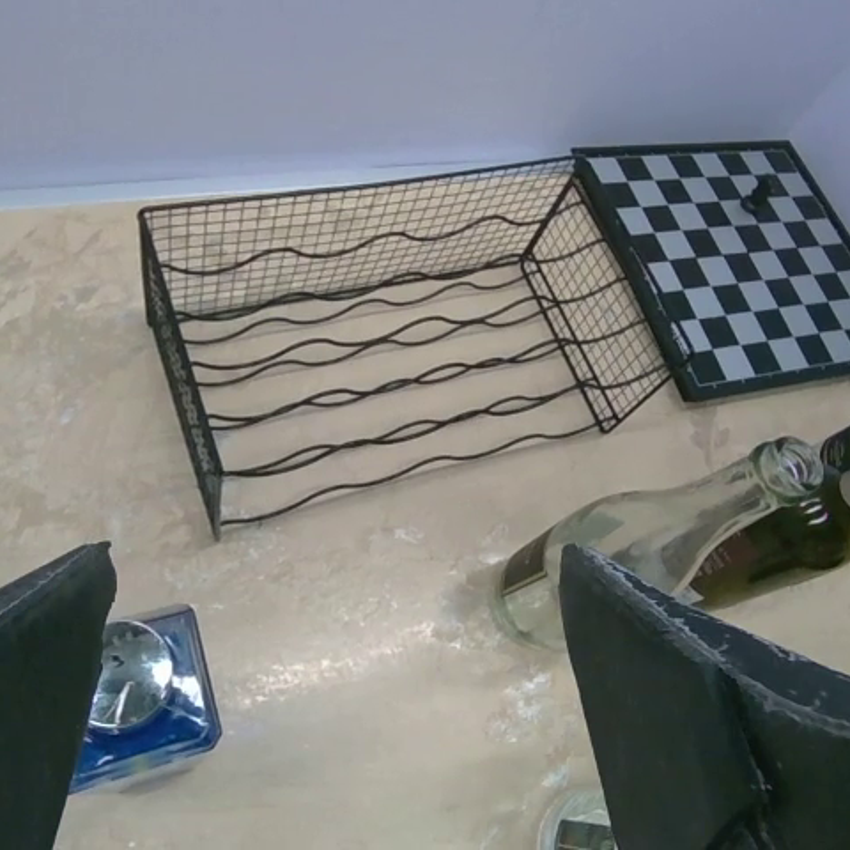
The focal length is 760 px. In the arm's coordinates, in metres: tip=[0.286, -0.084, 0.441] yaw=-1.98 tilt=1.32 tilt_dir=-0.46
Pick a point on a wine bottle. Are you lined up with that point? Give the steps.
Wine bottle: pixel (804, 539)
Going straight down, the gripper lands at: (221, 746)
Offset right in the image ≈ 0.338 m
Offset up in the image ≈ 0.112 m
Image right, in the arm's axes = (cos(yaw), sin(yaw)) = (cos(-1.98), sin(-1.98)) = (-0.398, -0.917)
Image up, in the arm's axes = (-sin(yaw), cos(yaw)) = (0.917, -0.398)
Move = offset right × image right + offset up × image up = 0.338 × (-0.398, -0.917) + 0.112 × (0.917, -0.398) = (-0.032, -0.355) m
Goal = tip + move = (0.286, -0.084) + (-0.032, -0.355) = (0.254, -0.439) m
Distance to move = √((-0.032)² + (-0.355)²) = 0.356 m
Lined up (within 0.02 m)? 0.356 ≥ 0.02, so no
